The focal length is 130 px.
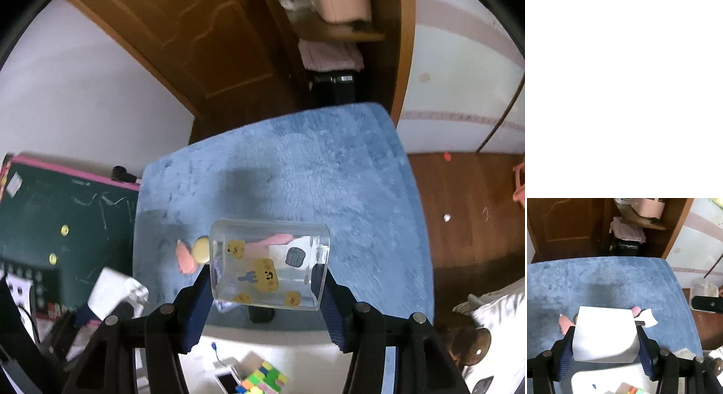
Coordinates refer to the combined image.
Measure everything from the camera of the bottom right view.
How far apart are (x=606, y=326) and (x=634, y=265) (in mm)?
409

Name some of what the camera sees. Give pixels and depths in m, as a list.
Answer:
- white box (604, 335): 0.099 m
- blue mat (584, 282): 0.399 m
- white paper scrap (649, 319): 0.363 m
- pink basket (649, 201): 0.603 m
- wooden door (563, 201): 0.794 m
- white tray (588, 384): 0.249 m

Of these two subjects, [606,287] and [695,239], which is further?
[695,239]

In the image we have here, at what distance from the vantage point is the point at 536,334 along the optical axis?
0.28m

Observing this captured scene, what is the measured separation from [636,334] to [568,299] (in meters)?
0.31

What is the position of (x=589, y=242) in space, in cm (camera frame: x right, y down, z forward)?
(-38.1, -61.2, 128.8)

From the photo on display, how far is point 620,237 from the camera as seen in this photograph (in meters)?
0.91

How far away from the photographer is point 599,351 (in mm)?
93

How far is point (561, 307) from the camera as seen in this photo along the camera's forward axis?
0.34 meters

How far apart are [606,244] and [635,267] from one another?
1.01m

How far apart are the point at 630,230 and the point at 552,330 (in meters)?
0.97

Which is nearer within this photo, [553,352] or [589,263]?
[553,352]

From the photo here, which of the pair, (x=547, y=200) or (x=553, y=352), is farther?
(x=547, y=200)

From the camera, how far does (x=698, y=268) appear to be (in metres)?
1.07

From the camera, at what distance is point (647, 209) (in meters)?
0.65

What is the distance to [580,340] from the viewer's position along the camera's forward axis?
9.1cm

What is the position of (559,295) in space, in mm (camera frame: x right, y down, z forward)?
(-206, 0, 356)

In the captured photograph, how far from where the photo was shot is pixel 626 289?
420 millimetres
